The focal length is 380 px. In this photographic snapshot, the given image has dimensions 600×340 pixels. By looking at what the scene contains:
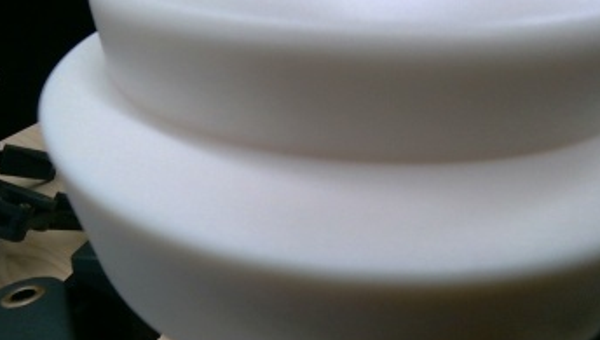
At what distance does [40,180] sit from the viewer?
1.019 feet

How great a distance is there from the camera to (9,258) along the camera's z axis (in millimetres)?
269

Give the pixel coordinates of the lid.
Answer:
[374, 143]

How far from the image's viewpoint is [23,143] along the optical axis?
386 millimetres

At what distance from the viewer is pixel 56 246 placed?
27.3 centimetres

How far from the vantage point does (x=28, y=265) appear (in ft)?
0.860
